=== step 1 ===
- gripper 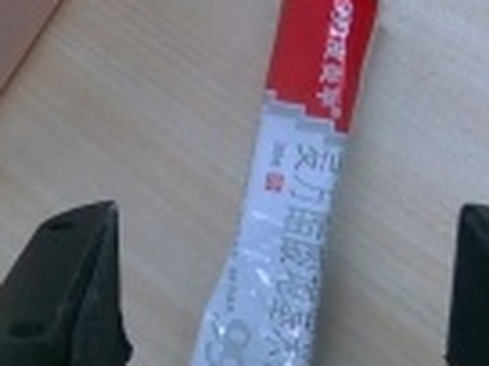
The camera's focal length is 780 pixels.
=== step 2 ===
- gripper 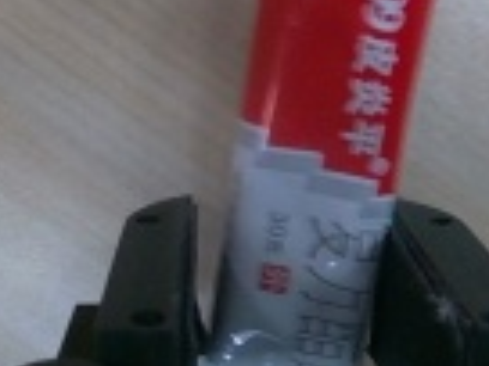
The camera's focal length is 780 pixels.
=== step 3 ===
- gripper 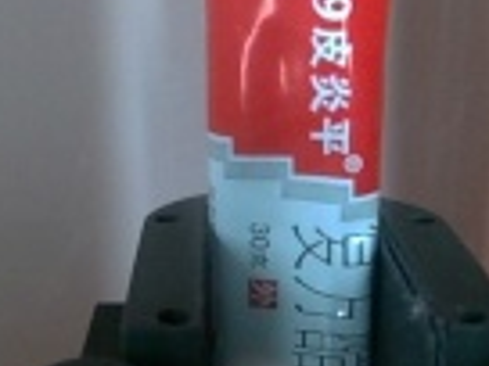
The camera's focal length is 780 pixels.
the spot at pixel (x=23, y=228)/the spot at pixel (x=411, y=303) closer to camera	the spot at pixel (x=411, y=303)
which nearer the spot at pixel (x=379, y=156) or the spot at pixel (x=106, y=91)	the spot at pixel (x=379, y=156)
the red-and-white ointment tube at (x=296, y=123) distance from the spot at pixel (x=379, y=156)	11 millimetres
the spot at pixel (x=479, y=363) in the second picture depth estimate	71 millimetres
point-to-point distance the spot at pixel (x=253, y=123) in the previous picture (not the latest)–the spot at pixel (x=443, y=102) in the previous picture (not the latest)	39 millimetres
